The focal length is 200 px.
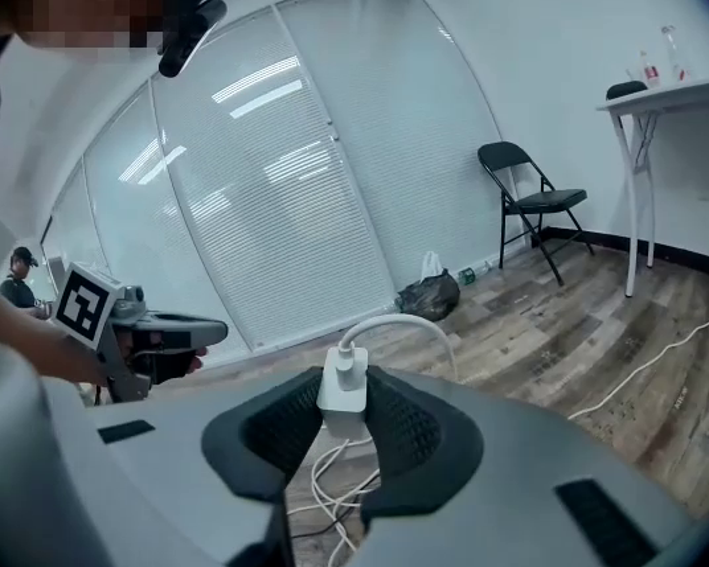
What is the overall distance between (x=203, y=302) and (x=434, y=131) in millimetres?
1932

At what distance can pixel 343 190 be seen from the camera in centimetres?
108.0

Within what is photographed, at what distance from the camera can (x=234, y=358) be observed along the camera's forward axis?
137.3 centimetres

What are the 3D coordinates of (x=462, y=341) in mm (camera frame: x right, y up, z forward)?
(475, -261, 818)

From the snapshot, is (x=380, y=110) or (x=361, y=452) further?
(x=380, y=110)

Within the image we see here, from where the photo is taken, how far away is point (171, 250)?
43.25 inches

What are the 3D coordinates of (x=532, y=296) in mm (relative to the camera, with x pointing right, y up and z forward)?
(909, -82, 837)

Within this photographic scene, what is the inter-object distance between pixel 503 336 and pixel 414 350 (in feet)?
1.291

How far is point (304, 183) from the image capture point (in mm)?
1052

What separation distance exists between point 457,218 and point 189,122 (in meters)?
1.913

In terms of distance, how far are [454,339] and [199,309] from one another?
1.640 m

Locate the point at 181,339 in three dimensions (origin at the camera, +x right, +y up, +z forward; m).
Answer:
(-0.190, -0.065, 0.177)

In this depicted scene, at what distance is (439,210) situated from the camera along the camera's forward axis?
1.151 m

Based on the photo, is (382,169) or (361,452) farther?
(382,169)

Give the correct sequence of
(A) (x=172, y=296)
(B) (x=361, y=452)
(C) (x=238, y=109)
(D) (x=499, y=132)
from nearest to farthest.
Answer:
(B) (x=361, y=452), (C) (x=238, y=109), (D) (x=499, y=132), (A) (x=172, y=296)

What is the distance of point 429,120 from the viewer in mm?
974

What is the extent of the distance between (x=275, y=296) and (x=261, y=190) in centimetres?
67.0

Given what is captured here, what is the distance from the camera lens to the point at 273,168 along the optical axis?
1.012 meters

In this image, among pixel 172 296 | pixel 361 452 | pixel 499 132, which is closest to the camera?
pixel 361 452

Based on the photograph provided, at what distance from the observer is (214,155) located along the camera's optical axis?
95.0 centimetres

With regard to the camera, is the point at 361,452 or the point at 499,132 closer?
the point at 361,452

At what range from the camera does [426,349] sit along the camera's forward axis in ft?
2.860

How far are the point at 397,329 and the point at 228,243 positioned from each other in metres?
1.159
